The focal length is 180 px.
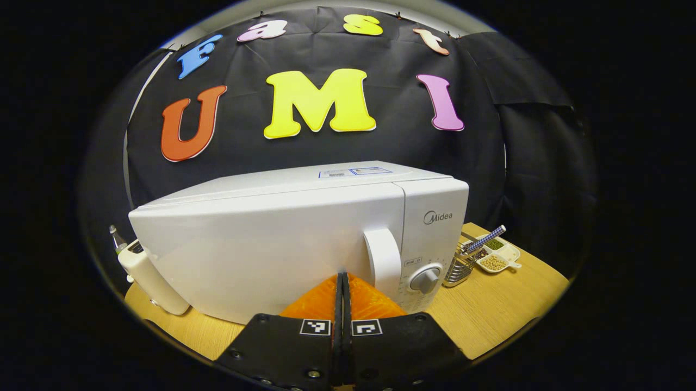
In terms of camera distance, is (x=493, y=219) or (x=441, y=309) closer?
(x=441, y=309)

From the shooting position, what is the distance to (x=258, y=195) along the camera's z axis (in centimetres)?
11.0

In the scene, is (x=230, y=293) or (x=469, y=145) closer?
(x=230, y=293)

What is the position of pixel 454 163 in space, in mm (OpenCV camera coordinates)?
(397, -145, 534)

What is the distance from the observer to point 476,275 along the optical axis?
249mm

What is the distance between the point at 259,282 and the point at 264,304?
40 millimetres

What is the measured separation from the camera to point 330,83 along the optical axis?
1.418ft

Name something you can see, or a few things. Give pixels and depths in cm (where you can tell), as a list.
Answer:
- white microwave oven [304,239]: 11.1 cm
- wooden table [489,304]
- handle [383,260]: 10.4 cm
- toaster [147,274]

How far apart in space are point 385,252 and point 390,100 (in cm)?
55.7

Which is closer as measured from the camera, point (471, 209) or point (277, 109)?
point (277, 109)

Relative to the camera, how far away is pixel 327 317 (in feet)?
0.247

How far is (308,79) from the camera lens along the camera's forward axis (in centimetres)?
41.5

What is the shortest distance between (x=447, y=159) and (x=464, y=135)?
0.150 metres

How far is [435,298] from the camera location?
8.72 inches

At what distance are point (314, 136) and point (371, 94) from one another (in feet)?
0.813

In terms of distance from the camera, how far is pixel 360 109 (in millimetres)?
466

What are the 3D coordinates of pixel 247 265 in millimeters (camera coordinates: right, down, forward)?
(-77, 60, 111)

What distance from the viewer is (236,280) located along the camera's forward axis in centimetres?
11.4
